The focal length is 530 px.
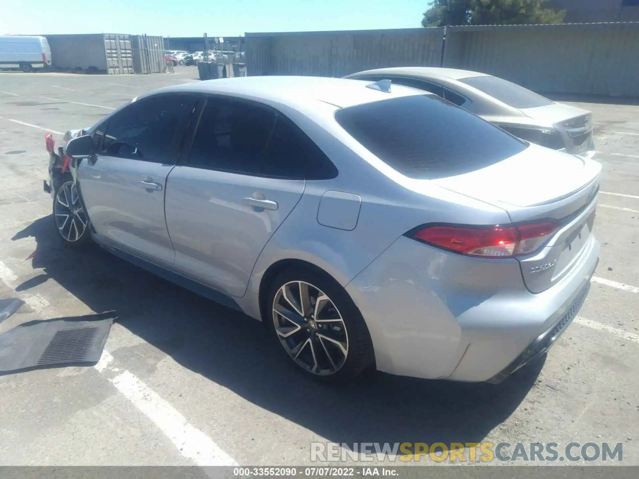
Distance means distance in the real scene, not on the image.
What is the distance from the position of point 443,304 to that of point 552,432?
1.01 metres

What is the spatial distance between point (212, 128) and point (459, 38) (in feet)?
73.4

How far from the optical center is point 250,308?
11.4ft

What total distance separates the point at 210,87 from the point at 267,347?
6.16 feet

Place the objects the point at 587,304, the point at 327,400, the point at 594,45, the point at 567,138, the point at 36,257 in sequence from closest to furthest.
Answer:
the point at 327,400, the point at 587,304, the point at 36,257, the point at 567,138, the point at 594,45

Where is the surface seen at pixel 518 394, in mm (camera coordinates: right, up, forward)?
(1168, -910, 3098)

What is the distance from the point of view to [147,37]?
4009 centimetres

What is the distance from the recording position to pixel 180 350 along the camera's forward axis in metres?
3.62

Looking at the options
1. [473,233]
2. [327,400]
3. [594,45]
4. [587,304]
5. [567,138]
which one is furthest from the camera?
[594,45]

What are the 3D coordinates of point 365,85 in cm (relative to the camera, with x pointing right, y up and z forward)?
(33, 110, 376)

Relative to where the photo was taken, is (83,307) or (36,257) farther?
(36,257)

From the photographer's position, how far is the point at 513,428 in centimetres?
283

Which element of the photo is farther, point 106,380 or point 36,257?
point 36,257

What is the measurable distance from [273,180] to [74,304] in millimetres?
2223

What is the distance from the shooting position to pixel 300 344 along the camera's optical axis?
3262 mm

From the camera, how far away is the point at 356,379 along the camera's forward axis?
327 cm

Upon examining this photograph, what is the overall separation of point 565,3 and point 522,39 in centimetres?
1811

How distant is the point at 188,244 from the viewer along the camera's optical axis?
370cm

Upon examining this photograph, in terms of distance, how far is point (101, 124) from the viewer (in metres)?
4.58

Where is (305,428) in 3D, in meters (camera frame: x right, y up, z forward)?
(-0.08, -1.03, 2.87)

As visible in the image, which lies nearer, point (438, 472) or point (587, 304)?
point (438, 472)

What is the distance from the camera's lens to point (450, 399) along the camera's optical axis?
3.08m

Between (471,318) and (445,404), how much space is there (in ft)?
2.65
